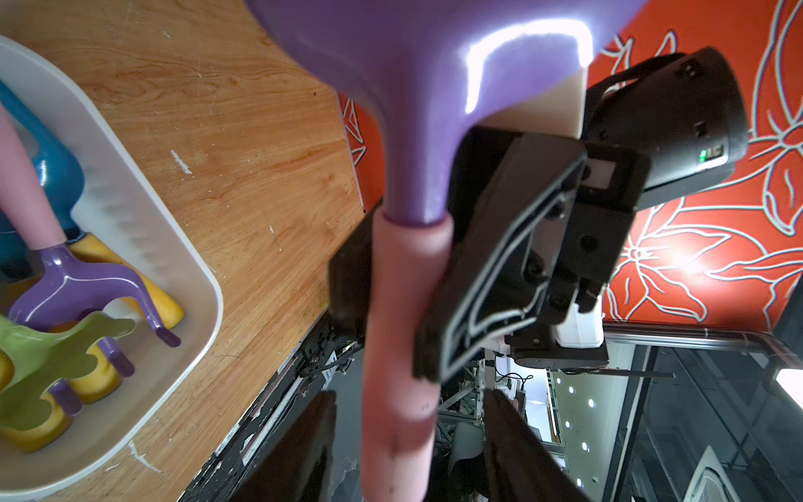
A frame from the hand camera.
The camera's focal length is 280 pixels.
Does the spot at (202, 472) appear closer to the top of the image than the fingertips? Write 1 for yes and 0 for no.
0

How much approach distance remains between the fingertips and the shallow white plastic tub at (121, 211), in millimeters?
163 mm

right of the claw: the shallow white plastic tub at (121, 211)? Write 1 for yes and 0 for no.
0

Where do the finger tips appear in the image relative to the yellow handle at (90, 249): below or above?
below

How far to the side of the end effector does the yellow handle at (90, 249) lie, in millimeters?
left by 242 mm

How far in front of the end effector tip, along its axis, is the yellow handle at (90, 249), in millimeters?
128 mm

